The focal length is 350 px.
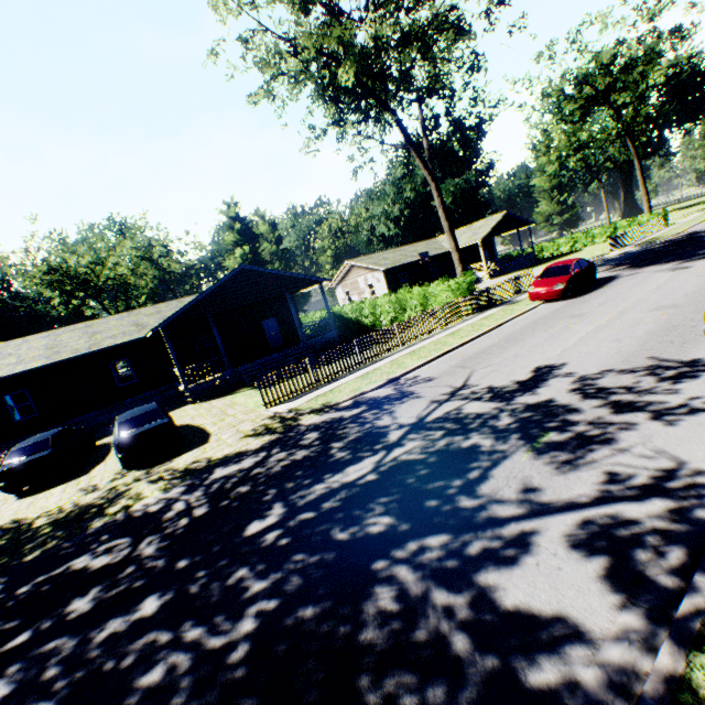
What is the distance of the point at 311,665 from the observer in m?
3.63

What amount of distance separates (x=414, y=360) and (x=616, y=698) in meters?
11.6

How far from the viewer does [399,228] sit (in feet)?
190

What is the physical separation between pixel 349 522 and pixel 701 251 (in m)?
24.1

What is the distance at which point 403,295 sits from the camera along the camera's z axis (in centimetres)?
2411

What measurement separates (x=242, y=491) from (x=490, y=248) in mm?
47804

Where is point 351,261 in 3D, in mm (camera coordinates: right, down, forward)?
(-63, -10401, 40344)

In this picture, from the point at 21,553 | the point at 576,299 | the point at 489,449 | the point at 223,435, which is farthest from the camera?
the point at 576,299

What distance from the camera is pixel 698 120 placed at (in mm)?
74125

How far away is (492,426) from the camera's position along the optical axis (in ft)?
23.9

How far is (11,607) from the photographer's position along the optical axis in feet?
20.1

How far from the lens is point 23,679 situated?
455 cm

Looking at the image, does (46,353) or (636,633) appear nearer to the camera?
(636,633)

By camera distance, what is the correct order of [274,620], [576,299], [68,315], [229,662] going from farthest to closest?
[68,315] > [576,299] > [274,620] > [229,662]

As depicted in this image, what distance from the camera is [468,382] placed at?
10.2 meters

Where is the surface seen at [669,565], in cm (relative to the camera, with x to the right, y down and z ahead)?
(319, 215, 355)

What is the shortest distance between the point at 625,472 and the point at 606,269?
22.4 metres

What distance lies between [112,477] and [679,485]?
46.0 ft

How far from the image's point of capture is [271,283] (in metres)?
21.9

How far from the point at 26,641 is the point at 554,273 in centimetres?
2151

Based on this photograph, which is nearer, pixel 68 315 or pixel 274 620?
pixel 274 620

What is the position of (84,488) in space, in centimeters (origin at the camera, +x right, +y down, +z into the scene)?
(-856, 434, 1125)

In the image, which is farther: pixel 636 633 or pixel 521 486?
pixel 521 486
